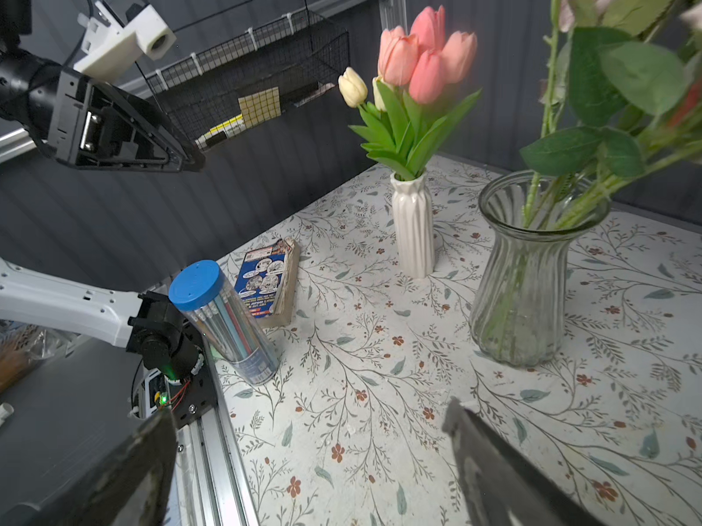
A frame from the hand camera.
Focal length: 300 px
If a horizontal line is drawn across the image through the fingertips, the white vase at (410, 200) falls above it.
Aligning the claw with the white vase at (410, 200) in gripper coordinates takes 13.1 cm to the right and 3.2 cm down.
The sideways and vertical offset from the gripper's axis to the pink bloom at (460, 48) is 14.1 cm to the right and 13.2 cm up.
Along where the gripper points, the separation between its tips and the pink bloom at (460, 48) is 29.2 cm.
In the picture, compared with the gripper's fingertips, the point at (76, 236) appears higher.
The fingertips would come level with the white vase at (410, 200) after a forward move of 35.5 cm.
